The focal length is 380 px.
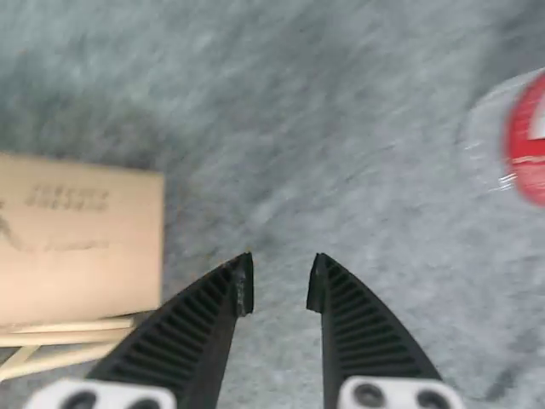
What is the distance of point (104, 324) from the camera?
17.7 cm

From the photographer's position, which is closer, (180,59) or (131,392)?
(131,392)

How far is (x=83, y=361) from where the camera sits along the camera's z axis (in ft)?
0.601

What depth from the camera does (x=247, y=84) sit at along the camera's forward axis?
0.179 metres

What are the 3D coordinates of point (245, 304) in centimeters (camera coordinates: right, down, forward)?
(-1.1, 3.2, 12.4)

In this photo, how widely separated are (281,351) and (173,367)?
0.399 feet

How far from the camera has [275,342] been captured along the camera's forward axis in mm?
195

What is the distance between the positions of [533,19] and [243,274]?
193 mm

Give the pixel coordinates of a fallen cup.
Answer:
(81, 239)

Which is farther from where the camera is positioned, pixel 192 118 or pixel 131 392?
pixel 192 118

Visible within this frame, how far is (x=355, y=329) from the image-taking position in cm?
9.5

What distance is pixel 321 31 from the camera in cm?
18.0

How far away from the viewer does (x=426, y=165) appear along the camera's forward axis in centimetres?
19.4

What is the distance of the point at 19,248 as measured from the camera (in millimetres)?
116

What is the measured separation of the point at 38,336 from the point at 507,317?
235 millimetres

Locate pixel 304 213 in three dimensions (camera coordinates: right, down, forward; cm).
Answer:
(1.2, 0.4, 19.0)

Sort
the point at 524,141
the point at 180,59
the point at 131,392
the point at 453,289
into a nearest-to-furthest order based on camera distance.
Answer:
the point at 131,392 → the point at 524,141 → the point at 180,59 → the point at 453,289

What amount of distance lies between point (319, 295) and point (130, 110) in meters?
0.121
